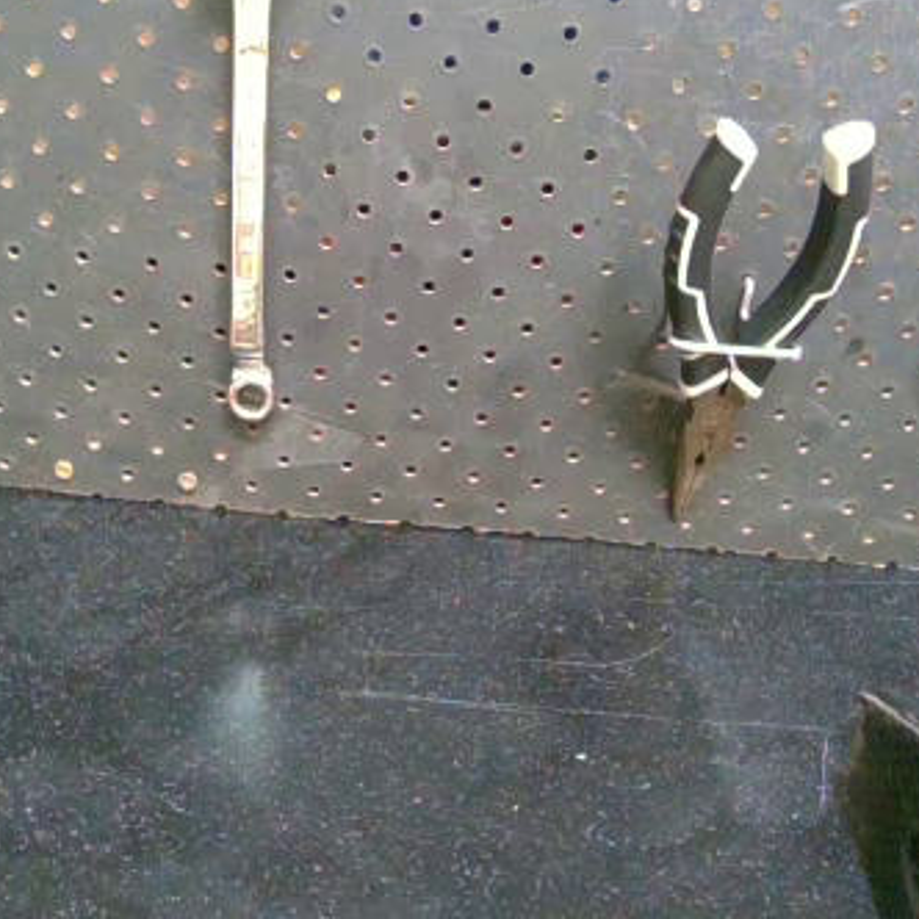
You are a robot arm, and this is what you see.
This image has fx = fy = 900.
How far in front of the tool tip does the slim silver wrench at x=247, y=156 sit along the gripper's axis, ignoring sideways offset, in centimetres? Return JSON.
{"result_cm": 24.3}
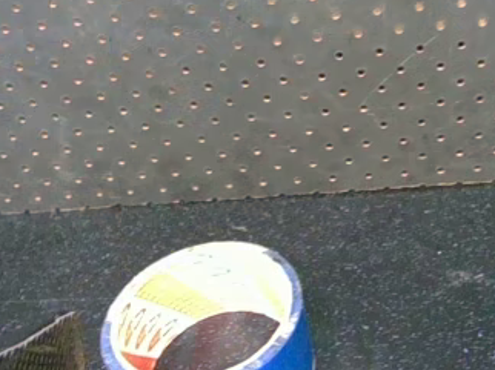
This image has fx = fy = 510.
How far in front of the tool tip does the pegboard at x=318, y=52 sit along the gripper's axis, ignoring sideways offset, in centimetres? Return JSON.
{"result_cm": 24.4}
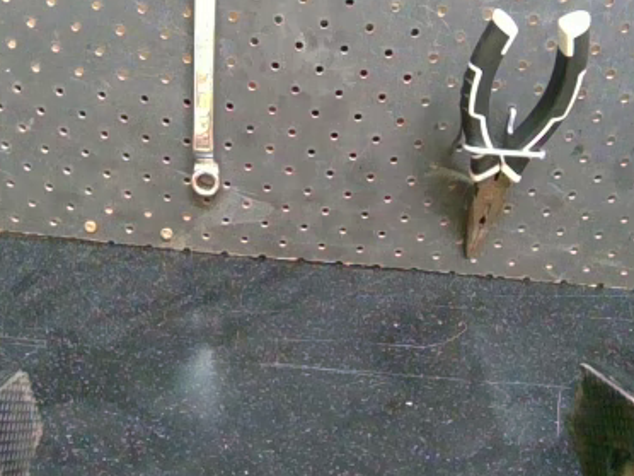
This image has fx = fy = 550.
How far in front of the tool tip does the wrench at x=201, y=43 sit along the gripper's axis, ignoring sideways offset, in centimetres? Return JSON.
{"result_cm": 24.3}
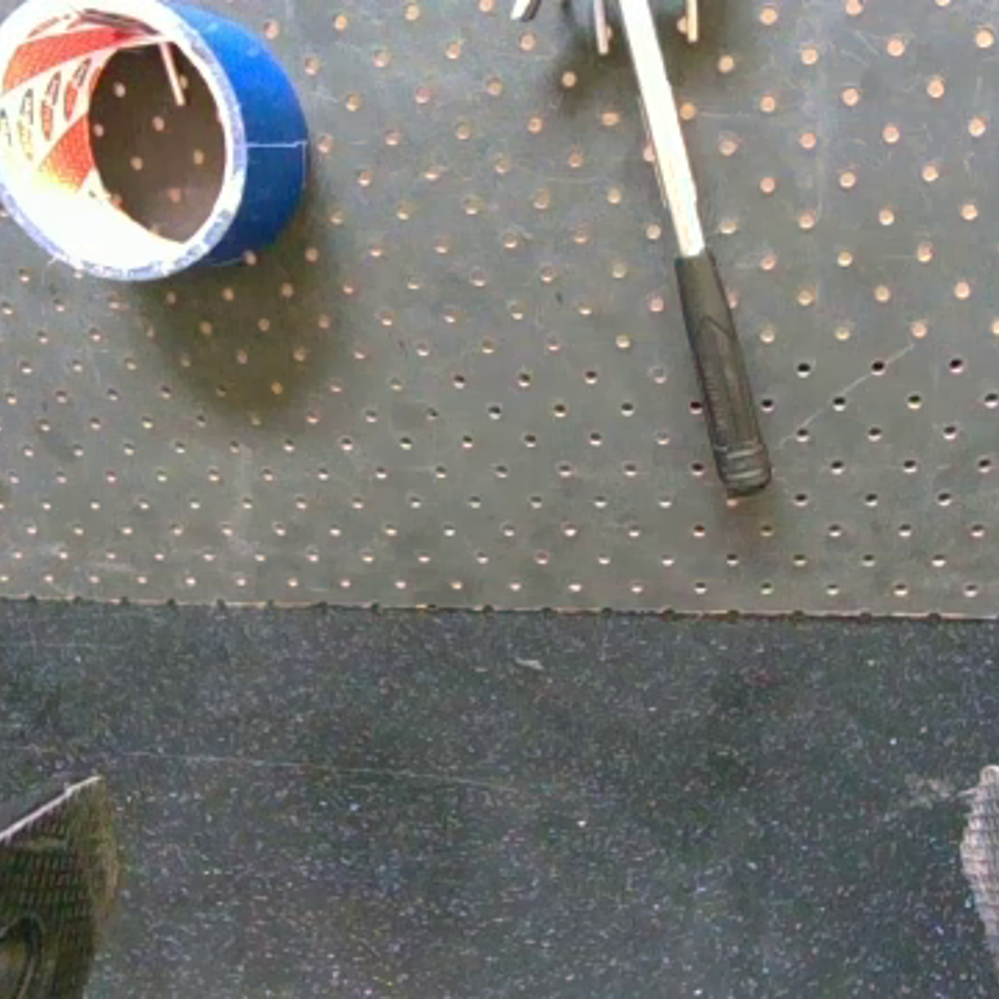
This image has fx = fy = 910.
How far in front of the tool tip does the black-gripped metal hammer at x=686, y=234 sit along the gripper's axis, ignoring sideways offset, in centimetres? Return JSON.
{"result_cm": 23.7}
